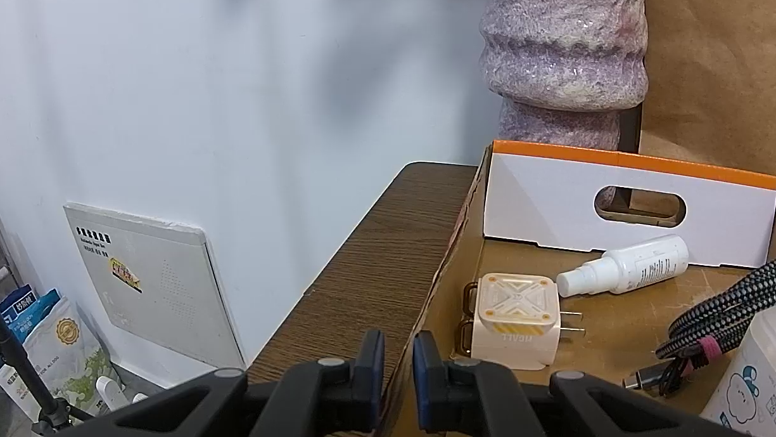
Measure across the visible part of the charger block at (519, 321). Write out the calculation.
True span ≈ 4.3 cm
Edge pixels: (473, 318), (560, 325)
Apparent span = √((560 - 473)² + (325 - 318)²) = 87 px
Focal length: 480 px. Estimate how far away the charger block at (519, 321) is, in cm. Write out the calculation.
Depth = focal length × true span / apparent span = 480 × 4.3 / 87 = 23.7 cm
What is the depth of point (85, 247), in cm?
85.7
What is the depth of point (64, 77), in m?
0.66
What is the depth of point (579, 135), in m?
0.34
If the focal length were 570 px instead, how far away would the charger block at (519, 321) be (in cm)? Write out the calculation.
Depth = focal length × true span / apparent span = 570 × 4.3 / 87 = 28.2 cm
